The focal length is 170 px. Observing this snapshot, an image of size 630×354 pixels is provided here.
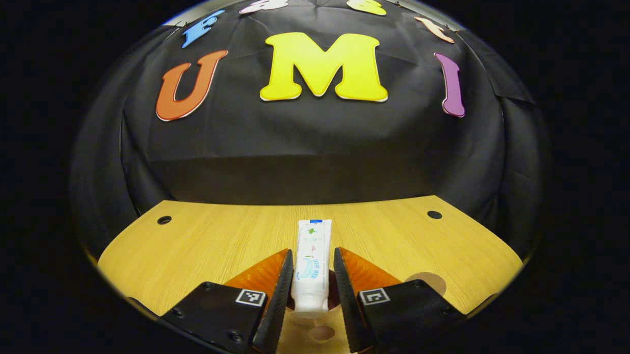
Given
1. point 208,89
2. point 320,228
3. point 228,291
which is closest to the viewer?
point 228,291

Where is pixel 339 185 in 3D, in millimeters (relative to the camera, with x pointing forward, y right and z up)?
(442, 68, -27)

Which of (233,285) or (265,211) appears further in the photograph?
(265,211)

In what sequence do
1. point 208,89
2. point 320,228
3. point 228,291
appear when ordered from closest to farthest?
point 228,291 → point 320,228 → point 208,89

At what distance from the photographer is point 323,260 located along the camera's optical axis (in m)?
0.112

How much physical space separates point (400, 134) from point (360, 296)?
17.87 inches

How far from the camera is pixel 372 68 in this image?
1.118 feet

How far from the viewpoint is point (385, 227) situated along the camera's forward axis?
0.341m

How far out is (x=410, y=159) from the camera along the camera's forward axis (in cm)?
43.2

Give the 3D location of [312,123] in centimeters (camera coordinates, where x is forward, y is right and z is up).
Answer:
(37.8, -0.7, 14.7)

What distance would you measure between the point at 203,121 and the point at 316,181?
375 millimetres

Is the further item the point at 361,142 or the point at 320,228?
the point at 361,142

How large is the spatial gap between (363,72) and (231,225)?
0.558m

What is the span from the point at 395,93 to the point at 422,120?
0.126 meters

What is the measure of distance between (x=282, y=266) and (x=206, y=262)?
0.218 meters

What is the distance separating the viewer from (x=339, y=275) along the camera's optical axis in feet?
0.313

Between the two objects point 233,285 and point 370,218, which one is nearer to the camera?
point 233,285

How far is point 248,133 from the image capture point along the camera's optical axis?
37.6cm

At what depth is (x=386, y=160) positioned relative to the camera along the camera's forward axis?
0.427m

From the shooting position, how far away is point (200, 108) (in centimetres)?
34.3

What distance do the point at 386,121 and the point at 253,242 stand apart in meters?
0.456

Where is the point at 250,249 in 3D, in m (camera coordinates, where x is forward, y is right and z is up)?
(0.266, -0.123, -0.154)

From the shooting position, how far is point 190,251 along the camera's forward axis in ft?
0.724
